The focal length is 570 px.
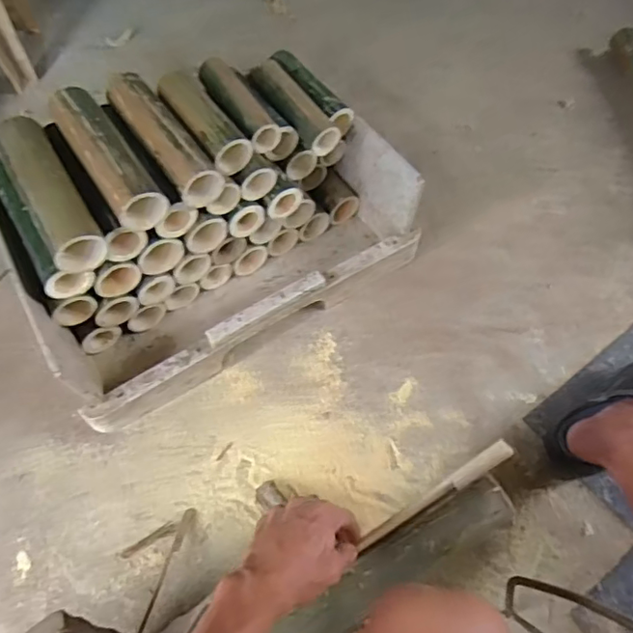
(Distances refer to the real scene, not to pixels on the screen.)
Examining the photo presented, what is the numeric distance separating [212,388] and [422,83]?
33.35 inches

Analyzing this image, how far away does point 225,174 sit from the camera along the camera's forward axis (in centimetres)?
80.8

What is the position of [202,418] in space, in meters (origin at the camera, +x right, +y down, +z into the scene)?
(-0.175, 0.156, 0.870)

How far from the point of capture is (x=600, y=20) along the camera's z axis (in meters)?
1.422

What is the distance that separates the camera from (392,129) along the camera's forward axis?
119.0cm

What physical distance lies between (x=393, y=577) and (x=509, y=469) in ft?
1.196

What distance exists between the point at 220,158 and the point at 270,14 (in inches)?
30.73

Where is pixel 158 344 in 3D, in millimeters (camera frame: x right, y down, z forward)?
(-260, 47, 934)

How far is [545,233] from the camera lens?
106.5cm

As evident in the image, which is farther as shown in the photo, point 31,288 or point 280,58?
point 280,58

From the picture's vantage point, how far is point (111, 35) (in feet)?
4.373

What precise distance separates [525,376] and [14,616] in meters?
0.810

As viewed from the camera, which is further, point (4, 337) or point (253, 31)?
point (253, 31)

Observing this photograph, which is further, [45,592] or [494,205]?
[494,205]

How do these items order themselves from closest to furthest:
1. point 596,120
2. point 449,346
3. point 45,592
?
1. point 45,592
2. point 449,346
3. point 596,120

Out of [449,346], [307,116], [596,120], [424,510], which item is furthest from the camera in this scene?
[596,120]

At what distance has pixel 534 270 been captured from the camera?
1025mm

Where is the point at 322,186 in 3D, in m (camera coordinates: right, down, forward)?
(0.012, -0.239, 1.046)

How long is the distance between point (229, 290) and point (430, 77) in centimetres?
71.8

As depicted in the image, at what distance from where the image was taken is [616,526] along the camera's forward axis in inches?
31.34

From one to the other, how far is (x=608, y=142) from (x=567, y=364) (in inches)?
22.50

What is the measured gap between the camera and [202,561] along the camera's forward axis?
76.5 centimetres

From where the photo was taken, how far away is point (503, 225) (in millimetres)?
1078
